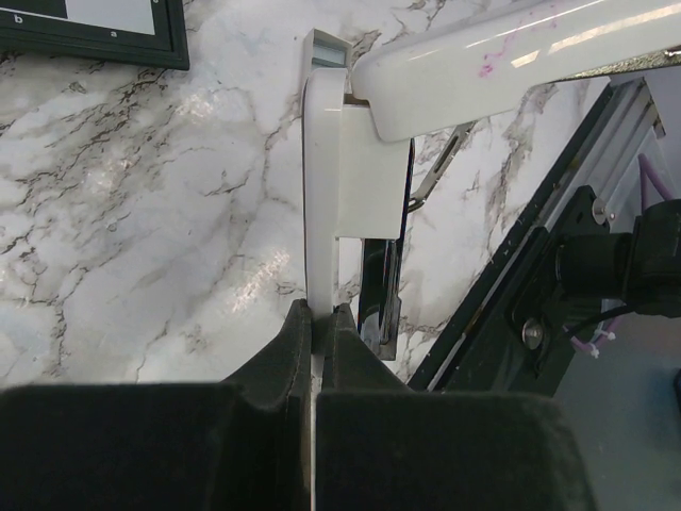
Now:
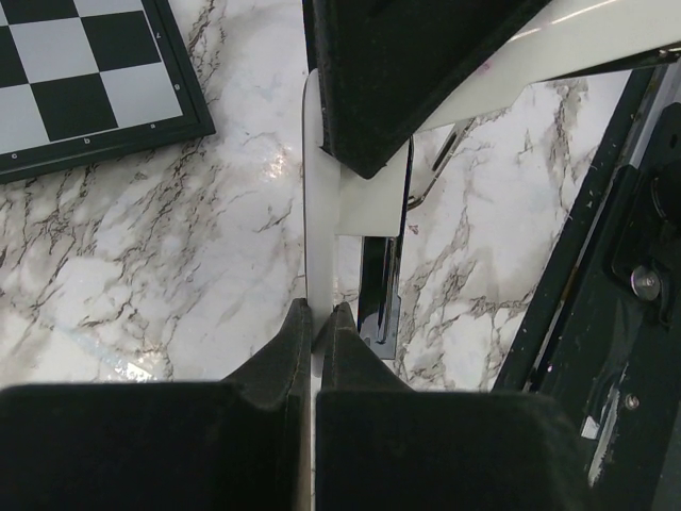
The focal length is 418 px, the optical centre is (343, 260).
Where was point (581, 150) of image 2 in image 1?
[514, 203]
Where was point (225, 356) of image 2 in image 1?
[134, 325]
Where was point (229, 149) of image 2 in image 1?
[194, 92]
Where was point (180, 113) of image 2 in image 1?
[151, 31]
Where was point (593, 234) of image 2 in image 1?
[504, 281]
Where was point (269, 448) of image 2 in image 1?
on the gripper
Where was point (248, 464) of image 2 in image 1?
on the gripper
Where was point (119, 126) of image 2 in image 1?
[69, 18]
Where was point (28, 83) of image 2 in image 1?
out of view
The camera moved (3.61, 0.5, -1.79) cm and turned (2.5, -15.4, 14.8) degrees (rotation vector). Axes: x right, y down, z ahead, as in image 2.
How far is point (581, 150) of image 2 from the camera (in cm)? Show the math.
In image 1: (514, 203)
Lens distortion: small
Corrected for the turn = (514, 203) rotated by (-2.5, 15.4, -14.8) degrees = (639, 150)
Parallax in x = 639 - 581 = 58 px
Pixels from centre = 639 - 343 = 296 px
Depth = (focal length × move right - pixels from centre × move ahead) / parallax = (418 × 3.61 - 296 × (-1.79)) / 58 = (1508.98 - (-529.84)) / 58 = 2038.82 / 58 = 35.2 cm
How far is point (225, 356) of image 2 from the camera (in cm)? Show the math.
In image 1: (134, 325)
Lens distortion: small
Corrected for the turn = (134, 325) rotated by (-2.5, 15.4, -14.8) degrees = (281, 371)
Parallax in x = 281 - 225 = 56 px
Pixels from centre = 281 - 343 = -62 px
Depth = (focal length × move right - pixels from centre × move ahead) / parallax = (418 × 3.61 - (-62) × (-1.79)) / 56 = (1508.98 - 110.98) / 56 = 1398 / 56 = 25.0 cm
